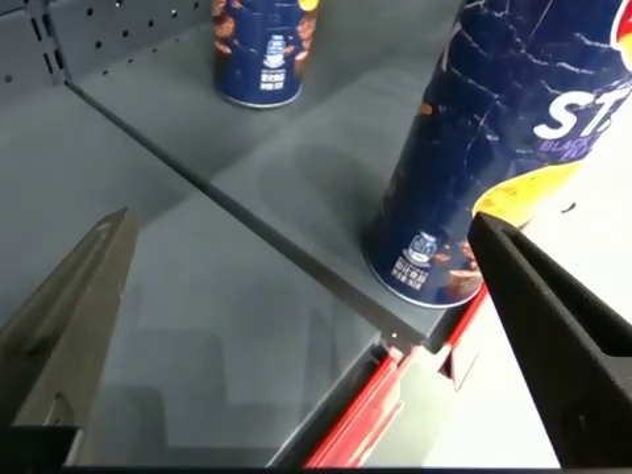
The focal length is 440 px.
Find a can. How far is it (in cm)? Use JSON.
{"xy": [544, 61], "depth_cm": 12.6}
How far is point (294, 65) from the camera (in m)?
0.297
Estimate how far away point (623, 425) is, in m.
0.073
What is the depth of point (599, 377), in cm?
7.8
